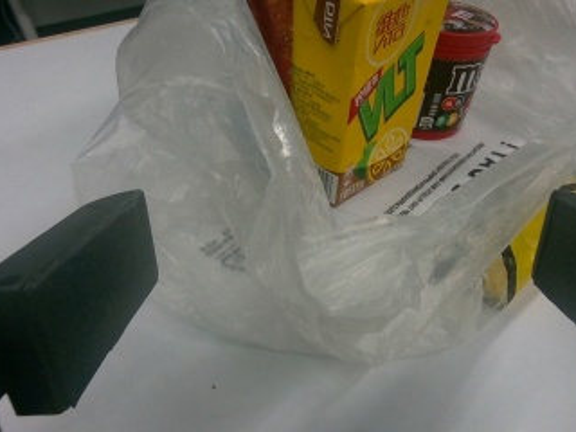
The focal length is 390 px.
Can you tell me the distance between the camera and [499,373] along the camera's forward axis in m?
0.154

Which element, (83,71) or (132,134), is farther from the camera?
(83,71)

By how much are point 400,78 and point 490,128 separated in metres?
0.130

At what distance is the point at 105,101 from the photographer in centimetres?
30.4

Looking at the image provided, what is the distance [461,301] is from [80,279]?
0.142 m

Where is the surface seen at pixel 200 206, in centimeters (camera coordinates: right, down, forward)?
(-4.4, -0.5, 20.4)

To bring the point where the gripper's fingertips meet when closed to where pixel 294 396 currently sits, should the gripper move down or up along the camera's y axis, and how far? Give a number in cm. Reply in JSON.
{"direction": "down", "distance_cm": 7.3}

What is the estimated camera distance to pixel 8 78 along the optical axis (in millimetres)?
322

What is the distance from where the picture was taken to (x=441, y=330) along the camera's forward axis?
0.519 ft

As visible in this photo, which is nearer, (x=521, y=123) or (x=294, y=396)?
(x=294, y=396)

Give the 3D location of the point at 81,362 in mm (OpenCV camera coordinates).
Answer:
(-34, 25, 68)

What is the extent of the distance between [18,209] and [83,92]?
13.2 centimetres

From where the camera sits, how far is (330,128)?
7.54 inches

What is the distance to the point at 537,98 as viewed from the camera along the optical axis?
0.944ft

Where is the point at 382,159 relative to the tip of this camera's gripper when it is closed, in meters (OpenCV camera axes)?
(0.043, -0.029, 0.121)

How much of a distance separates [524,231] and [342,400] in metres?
0.112

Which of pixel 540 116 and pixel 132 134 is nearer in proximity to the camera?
pixel 132 134

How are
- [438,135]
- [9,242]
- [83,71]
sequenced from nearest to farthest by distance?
[9,242], [438,135], [83,71]

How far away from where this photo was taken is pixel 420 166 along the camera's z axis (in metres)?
0.249

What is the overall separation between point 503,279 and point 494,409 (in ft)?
0.176

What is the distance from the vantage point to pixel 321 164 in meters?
0.209

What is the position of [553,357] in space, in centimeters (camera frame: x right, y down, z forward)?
(11.5, 6.1, 15.9)

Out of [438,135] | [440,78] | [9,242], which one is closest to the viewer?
[9,242]

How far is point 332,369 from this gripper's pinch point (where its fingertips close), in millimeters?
82

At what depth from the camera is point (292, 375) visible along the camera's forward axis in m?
0.154

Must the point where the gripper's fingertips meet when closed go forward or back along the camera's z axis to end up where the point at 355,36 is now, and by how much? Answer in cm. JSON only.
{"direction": "forward", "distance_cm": 5.2}

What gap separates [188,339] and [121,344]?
0.086 feet
